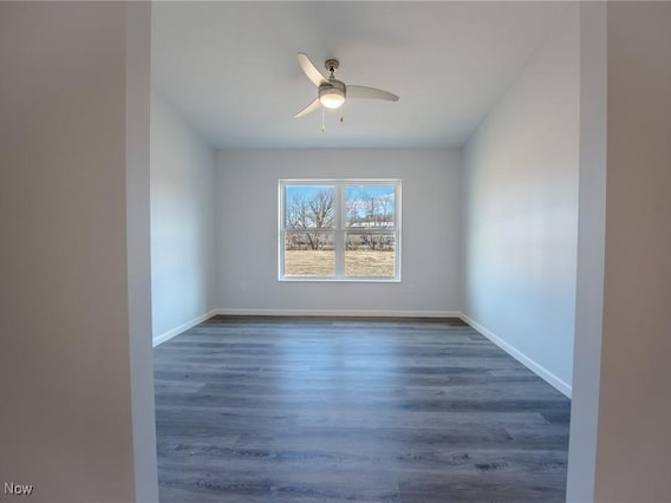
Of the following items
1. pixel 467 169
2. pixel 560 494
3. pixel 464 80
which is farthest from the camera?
pixel 467 169

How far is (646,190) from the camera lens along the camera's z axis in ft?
2.34

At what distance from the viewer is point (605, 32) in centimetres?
72

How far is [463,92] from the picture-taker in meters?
2.70

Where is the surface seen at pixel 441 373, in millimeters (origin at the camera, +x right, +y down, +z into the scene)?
(873, 1001, 2217)

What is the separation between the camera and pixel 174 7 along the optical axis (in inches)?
71.8

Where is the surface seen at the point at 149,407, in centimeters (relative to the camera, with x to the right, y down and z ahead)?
(-57, 48, 87)

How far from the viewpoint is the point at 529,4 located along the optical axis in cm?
169

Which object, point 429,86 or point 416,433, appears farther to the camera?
point 429,86

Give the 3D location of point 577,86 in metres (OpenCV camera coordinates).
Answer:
(1.55, -1.05, 1.71)

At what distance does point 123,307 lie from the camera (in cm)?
79

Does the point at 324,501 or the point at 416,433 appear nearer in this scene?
the point at 324,501

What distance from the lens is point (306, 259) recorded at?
449 centimetres

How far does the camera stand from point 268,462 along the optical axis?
1.31 metres

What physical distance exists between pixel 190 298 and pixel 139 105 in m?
3.37

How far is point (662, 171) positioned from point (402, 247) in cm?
353

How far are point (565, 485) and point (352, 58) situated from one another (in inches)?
115

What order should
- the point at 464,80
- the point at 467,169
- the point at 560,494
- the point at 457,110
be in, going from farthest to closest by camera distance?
the point at 467,169 > the point at 457,110 > the point at 464,80 > the point at 560,494

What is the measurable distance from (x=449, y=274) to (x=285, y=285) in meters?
2.56

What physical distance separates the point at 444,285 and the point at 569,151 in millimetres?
2700

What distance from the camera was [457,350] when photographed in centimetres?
277

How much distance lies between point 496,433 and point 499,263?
190 cm

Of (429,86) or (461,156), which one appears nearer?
(429,86)
